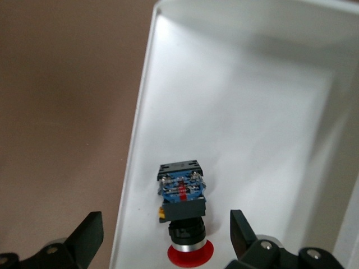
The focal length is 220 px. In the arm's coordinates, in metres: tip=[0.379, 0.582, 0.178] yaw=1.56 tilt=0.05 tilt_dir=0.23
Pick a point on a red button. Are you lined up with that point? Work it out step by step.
Red button: pixel (182, 204)
Where the gripper would land: (167, 205)
Gap right in the image ≈ 0.013 m
Gap up in the image ≈ -0.001 m
Image right, in the arm's axes = (cos(yaw), sin(yaw)) = (cos(1.56), sin(1.56)) = (0.011, 1.000)
Image up, in the arm's axes = (-sin(yaw), cos(yaw)) = (-1.000, 0.011)
Move = gap right · image right + gap up · image up = 0.013 · (0.011, 1.000) + (-0.001) · (-1.000, 0.011) = (0.001, 0.013) m
Target = tip + move = (0.379, 0.582) + (0.001, 0.013) = (0.380, 0.595) m
Length of the move = √(0.001² + 0.013²) = 0.013 m
Lined up (within 0.02 m)? 0.013 < 0.02, so yes
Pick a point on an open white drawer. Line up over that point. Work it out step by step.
Open white drawer: pixel (241, 112)
Where the gripper would land: (167, 205)
Gap right in the image ≈ 0.076 m
Gap up in the image ≈ 0.071 m
Image right, in the arm's axes = (cos(yaw), sin(yaw)) = (cos(1.56), sin(1.56)) = (0.011, 1.000)
Image up, in the arm's axes = (-sin(yaw), cos(yaw)) = (-1.000, 0.011)
Move = gap right · image right + gap up · image up = 0.076 · (0.011, 1.000) + 0.071 · (-1.000, 0.011) = (-0.070, 0.077) m
Target = tip + move = (0.379, 0.582) + (-0.070, 0.077) = (0.309, 0.659) m
Length of the move = √((-0.070)² + 0.077²) = 0.104 m
Lined up already (within 0.02 m)? 0.104 ≥ 0.02, so no
